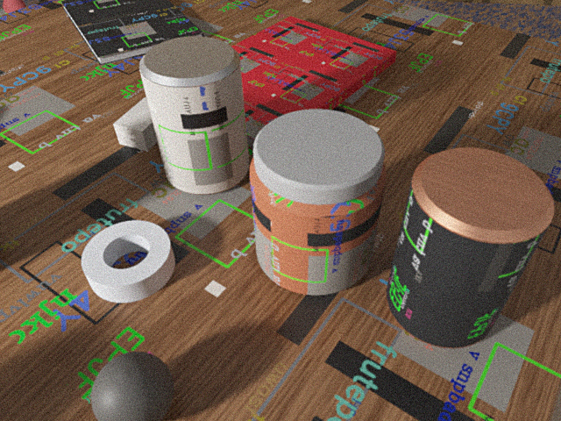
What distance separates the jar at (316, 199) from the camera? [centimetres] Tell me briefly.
The range from the camera to the jar at (316, 199) is 26.4 centimeters.
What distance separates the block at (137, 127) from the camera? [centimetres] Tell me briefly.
The range from the camera to the block at (137, 127) is 44.0 centimeters.
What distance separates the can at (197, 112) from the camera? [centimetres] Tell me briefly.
The range from the camera to the can at (197, 112) is 34.4 centimeters.
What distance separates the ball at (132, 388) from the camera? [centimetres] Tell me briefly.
The range from the camera to the ball at (132, 388) is 24.4 centimeters.
